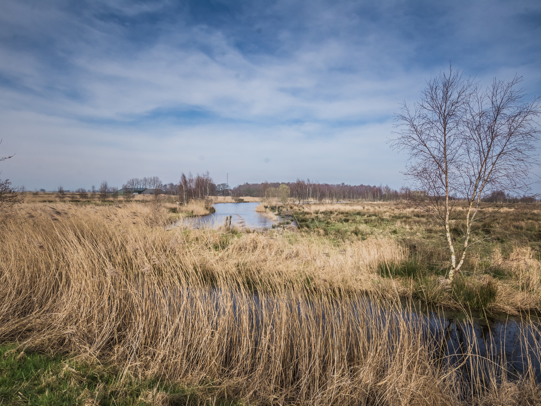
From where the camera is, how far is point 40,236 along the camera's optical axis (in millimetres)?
6712

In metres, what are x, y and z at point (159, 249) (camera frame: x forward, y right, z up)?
(7.66, -3.32, -1.41)

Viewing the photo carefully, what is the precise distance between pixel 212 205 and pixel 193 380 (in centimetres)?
4153

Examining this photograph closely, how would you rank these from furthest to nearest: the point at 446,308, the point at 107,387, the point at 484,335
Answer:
the point at 446,308
the point at 484,335
the point at 107,387

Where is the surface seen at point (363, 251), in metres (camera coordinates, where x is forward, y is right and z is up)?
(8.62, 3.28, -1.71)

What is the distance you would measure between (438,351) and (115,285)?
616cm

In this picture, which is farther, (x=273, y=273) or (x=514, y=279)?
(x=514, y=279)

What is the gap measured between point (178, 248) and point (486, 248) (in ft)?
44.0

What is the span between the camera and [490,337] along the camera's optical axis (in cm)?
453

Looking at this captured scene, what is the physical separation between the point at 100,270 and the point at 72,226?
426cm

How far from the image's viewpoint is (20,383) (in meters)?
2.80

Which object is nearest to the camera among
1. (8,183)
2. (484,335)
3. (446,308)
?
(484,335)

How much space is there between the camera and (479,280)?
21.5 ft

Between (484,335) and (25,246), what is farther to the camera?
(25,246)

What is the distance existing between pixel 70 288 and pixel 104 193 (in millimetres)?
51805

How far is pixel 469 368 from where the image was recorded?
408cm

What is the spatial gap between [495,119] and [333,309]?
633 centimetres

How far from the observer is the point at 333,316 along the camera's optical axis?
14.2ft

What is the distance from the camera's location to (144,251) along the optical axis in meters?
5.44

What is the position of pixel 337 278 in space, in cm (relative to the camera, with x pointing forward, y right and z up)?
(607, 167, -186)

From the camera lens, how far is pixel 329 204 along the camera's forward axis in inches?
1746

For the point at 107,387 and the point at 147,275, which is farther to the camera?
the point at 147,275

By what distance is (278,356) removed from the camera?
362 centimetres
